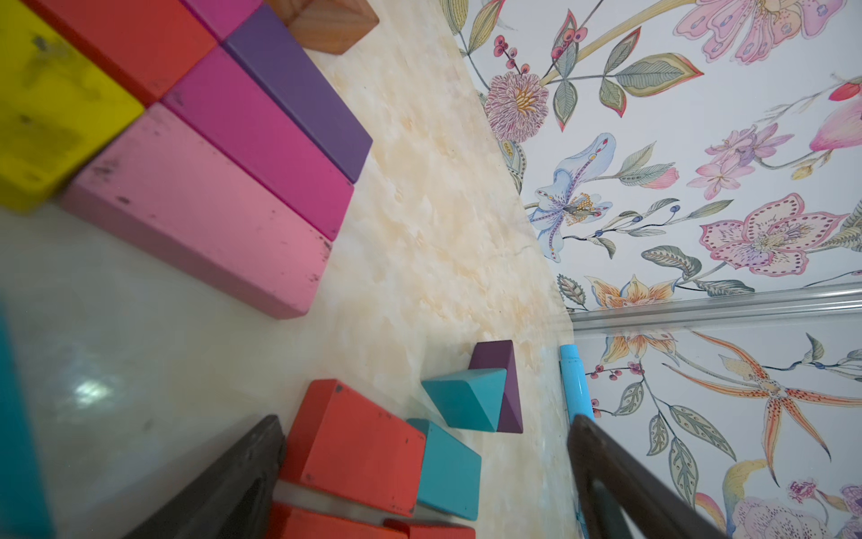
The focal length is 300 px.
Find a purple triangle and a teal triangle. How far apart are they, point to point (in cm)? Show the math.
Purple triangle: pixel (492, 354), depth ≈ 21.7 cm
Teal triangle: pixel (465, 394), depth ≈ 15.8 cm
Offset across the image ≈ 2.7 cm
Depth offset = 21.7 - 15.8 = 5.9 cm
Distance = √(offset across the image² + depth offset²) = √(2.7² + 5.9²) = 6.5 cm
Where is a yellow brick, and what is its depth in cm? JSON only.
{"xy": [67, 109], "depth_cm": 6.1}
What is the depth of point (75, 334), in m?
0.07
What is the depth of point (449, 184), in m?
0.25
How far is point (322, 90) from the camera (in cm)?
12.4
